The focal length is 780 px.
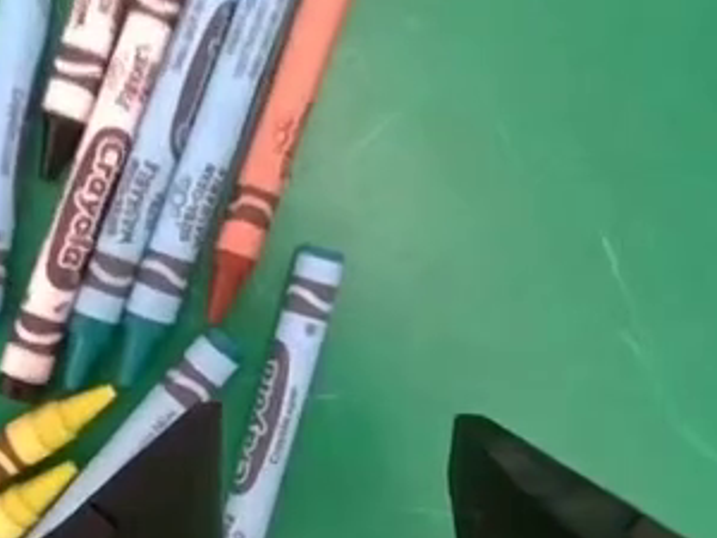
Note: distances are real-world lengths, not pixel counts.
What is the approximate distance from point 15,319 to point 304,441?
0.06 metres

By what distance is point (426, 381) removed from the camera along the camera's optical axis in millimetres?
146

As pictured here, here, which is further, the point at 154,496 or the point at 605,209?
the point at 605,209

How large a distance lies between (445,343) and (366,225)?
0.03 metres

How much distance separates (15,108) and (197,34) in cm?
3.3

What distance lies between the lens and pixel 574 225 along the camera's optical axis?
153 millimetres

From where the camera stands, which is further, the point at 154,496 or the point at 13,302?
the point at 13,302

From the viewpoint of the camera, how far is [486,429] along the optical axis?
0.10m

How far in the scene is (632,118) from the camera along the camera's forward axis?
0.510 feet

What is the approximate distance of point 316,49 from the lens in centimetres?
13.8

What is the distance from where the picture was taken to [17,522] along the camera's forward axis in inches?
4.96

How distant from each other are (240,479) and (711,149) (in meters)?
0.11

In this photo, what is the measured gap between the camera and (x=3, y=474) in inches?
4.96

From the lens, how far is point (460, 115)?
0.15 metres

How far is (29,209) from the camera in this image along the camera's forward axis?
13.2 centimetres

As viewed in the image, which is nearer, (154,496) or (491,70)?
(154,496)

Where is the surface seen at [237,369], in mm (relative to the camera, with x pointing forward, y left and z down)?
(139, 22, 18)

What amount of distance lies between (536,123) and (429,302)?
1.54 inches

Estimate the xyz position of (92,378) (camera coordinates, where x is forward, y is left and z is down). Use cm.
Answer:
(13.5, 4.8, 2.0)

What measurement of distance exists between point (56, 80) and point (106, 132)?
12 millimetres

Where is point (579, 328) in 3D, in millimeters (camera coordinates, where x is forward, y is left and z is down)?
(152, -41, 12)
